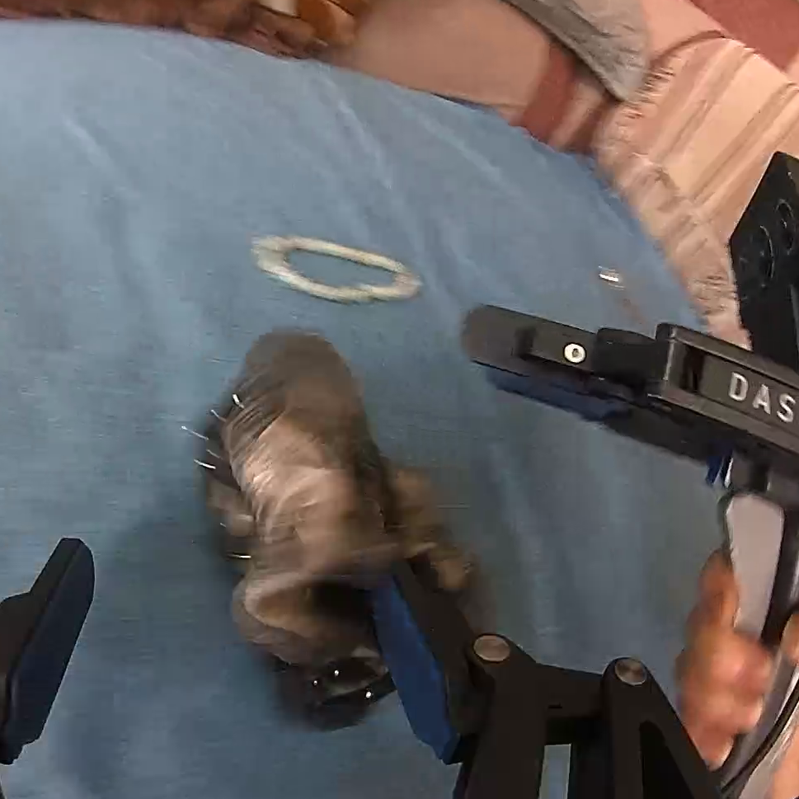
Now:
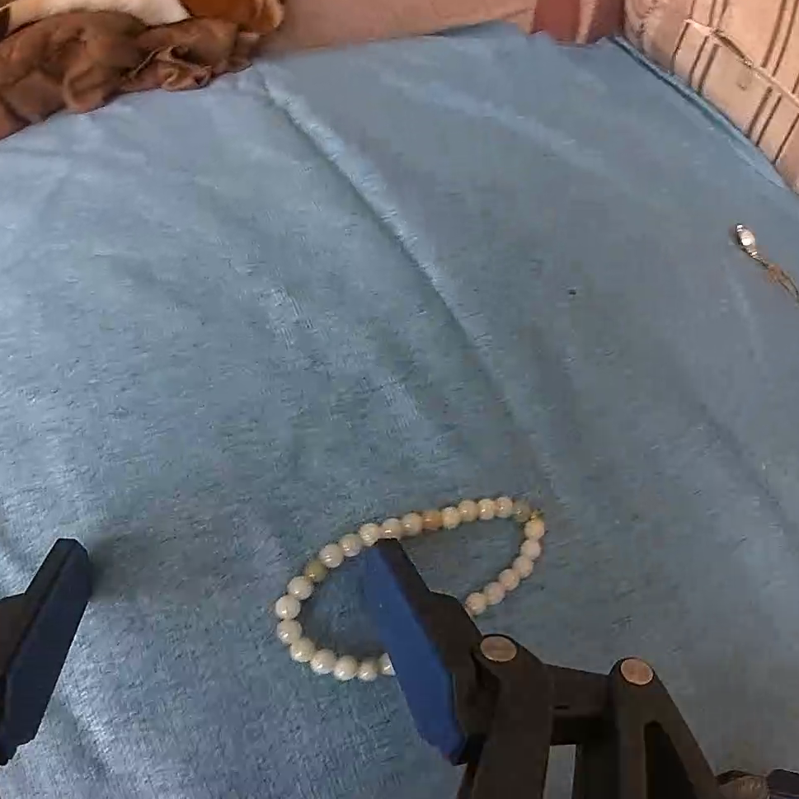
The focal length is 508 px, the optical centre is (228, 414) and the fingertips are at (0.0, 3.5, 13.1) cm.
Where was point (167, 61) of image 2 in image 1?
[263, 32]
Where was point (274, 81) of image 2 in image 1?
[326, 74]
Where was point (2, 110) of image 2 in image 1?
[153, 7]
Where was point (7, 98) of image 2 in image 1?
[160, 2]
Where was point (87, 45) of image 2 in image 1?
out of view
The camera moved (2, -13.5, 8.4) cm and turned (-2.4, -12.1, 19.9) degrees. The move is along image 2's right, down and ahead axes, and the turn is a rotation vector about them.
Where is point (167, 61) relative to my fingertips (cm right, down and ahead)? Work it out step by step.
Match in image 1: (263, 32)
Lens distortion: too large to triangulate
Depth by eye ≈ 22.8 cm
Right of the camera ≈ -3.3 cm
Down from the camera ≈ -19.4 cm
Offset = (right, down, depth) − fingertips = (-3.3, -19.4, 22.8) − (0.0, 3.5, 13.1) = (-3.3, -22.9, 9.7) cm
Between the fingers? no
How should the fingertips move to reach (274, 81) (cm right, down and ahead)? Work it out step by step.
Match in image 1: (326, 74)
Lens distortion: too large to triangulate
Depth by eye ≈ 23.1 cm
Right of the camera ≈ 2.5 cm
Down from the camera ≈ -18.1 cm
Offset = (right, down, depth) − fingertips = (2.5, -18.1, 23.1) − (0.0, 3.5, 13.1) = (2.5, -21.6, 10.0) cm
Between the fingers? no
